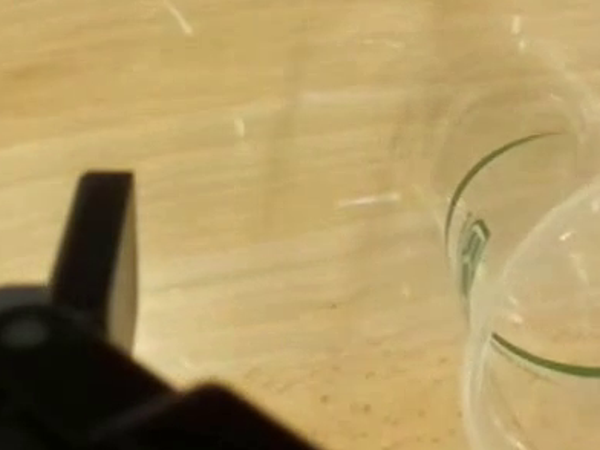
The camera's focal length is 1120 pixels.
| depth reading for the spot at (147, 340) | 33.2 cm |
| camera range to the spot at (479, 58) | 31.1 cm |
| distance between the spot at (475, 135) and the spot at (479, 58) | 2.3 cm |
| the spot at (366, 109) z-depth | 31.2 cm |
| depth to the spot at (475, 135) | 32.1 cm |
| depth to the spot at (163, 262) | 32.3 cm |
